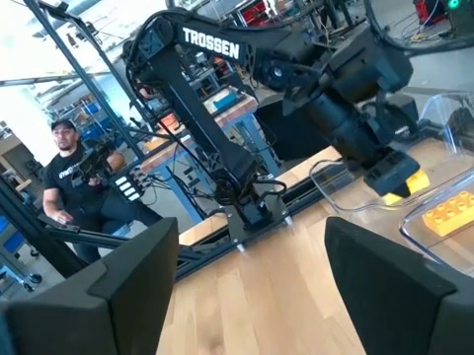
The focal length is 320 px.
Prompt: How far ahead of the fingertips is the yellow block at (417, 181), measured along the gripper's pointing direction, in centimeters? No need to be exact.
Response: 28

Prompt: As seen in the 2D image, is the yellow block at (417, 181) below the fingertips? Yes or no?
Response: No

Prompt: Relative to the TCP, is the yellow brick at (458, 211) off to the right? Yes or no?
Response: Yes

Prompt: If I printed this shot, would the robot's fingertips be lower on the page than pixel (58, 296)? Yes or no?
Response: No

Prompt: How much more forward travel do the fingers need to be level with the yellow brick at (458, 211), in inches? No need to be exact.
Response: 10

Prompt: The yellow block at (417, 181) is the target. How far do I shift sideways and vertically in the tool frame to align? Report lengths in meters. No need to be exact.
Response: right 0.23, down 0.09

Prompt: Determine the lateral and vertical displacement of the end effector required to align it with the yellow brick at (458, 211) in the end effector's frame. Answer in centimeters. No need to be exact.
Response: right 28, down 12

